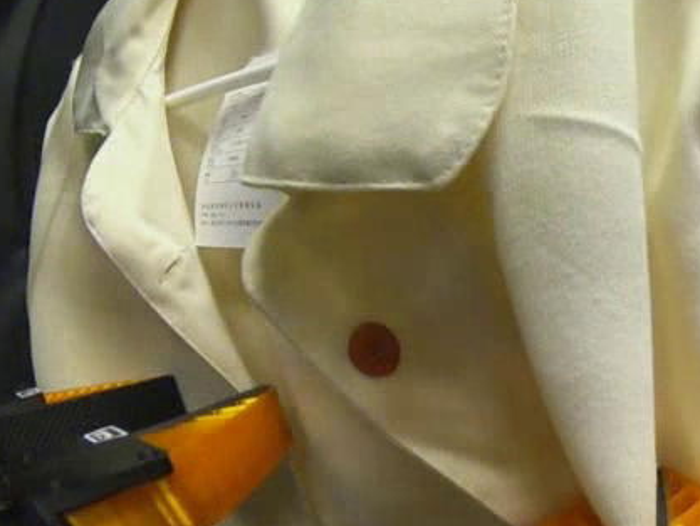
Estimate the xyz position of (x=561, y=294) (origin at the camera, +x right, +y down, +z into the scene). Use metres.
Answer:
(0.040, 0.007, 0.097)

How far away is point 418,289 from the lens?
0.140 metres

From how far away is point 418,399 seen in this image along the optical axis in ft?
0.470

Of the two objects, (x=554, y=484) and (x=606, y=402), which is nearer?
(x=606, y=402)

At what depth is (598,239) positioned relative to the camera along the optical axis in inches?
3.71

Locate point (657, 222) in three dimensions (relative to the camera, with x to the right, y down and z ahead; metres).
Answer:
(0.069, -0.010, 0.106)

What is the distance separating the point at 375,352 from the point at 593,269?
7.3cm

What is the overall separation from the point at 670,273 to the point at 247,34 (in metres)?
0.216

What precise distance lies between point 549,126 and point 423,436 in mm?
98

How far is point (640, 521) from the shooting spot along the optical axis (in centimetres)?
8.8

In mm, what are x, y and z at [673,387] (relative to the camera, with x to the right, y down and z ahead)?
(73, 36, 107)

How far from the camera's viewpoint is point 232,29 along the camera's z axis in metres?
0.233

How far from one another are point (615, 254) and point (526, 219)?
19 mm

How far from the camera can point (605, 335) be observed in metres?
0.094

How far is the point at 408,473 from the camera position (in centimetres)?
16.7

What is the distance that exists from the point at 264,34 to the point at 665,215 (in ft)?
0.649

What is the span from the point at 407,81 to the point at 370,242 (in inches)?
2.07

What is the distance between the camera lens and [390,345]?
0.147 m

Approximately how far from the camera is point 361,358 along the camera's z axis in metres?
0.151
